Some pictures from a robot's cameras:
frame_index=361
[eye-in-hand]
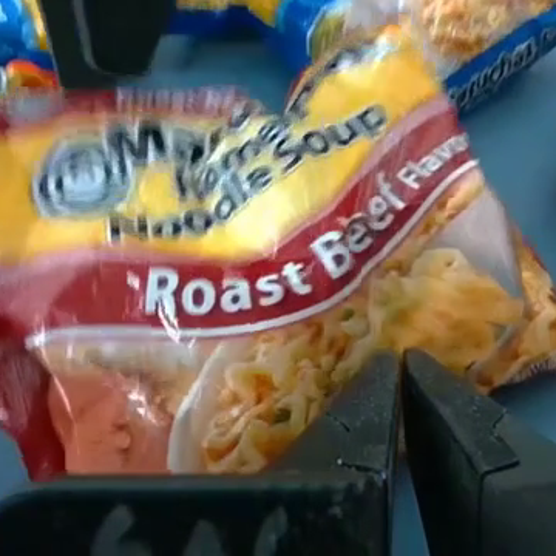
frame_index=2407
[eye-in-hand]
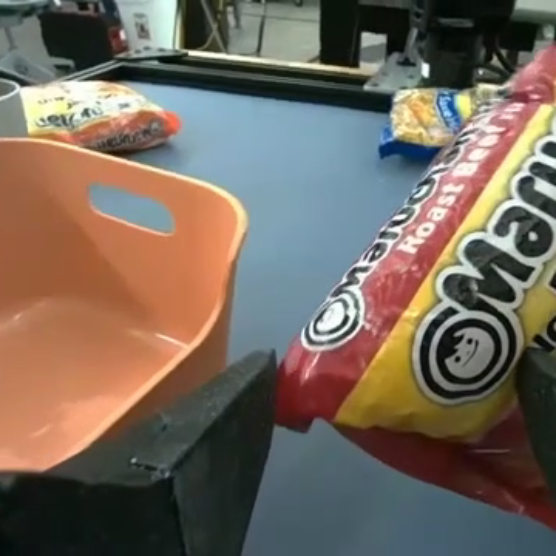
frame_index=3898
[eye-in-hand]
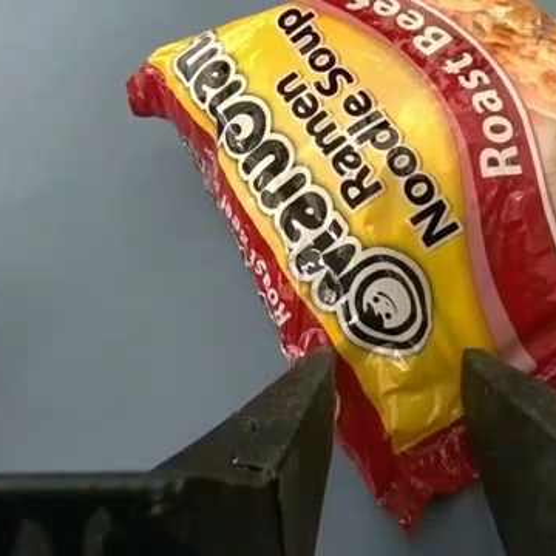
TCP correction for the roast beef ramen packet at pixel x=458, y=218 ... 0.5 inches right; 1.3 inches up
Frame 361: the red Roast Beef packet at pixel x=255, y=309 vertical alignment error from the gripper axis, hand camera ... 0.7 inches up
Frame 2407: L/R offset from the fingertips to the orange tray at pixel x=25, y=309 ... 6.4 inches left
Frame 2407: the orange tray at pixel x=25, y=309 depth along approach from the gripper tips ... 4.6 inches
